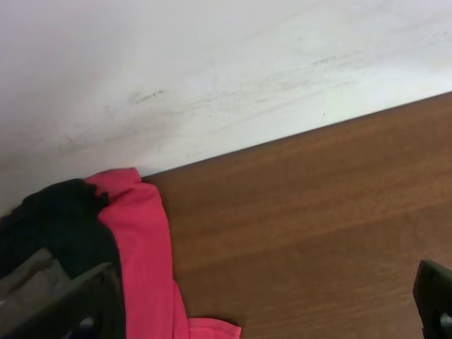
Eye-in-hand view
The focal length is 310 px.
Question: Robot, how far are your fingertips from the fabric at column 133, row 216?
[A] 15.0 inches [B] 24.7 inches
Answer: [A] 15.0 inches

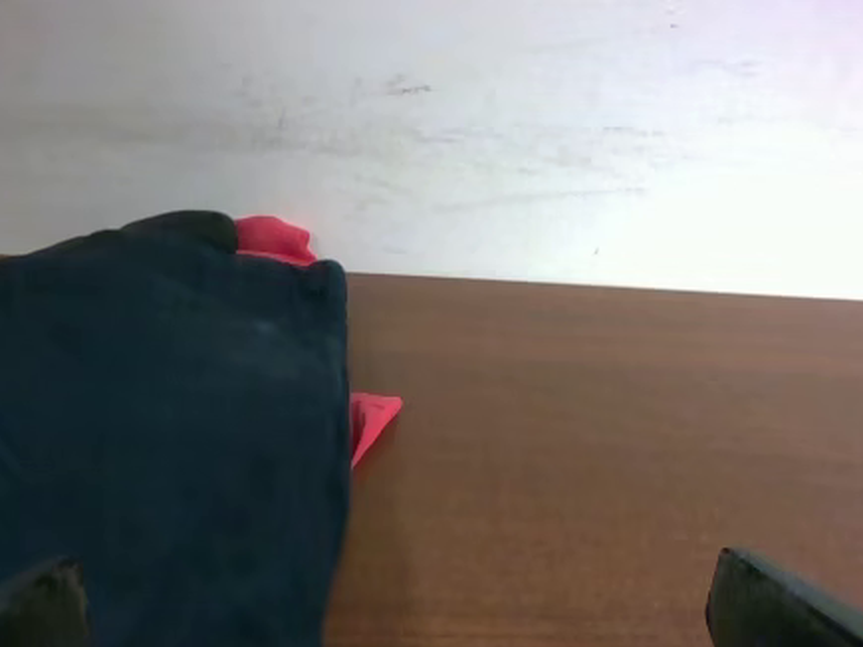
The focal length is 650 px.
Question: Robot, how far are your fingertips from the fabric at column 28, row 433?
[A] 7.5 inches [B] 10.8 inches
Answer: [B] 10.8 inches

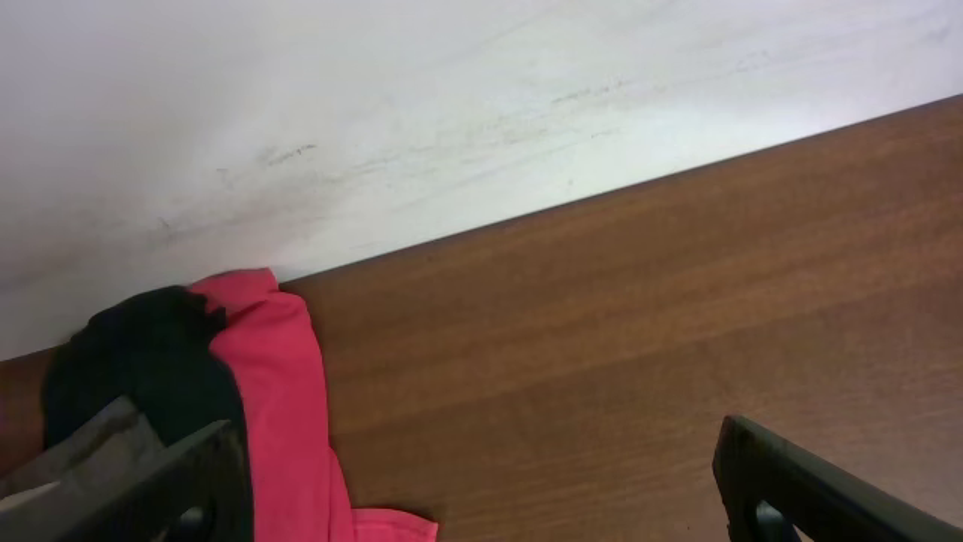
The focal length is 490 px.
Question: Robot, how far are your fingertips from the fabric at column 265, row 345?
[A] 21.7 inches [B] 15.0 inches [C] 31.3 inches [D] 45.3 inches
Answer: [B] 15.0 inches

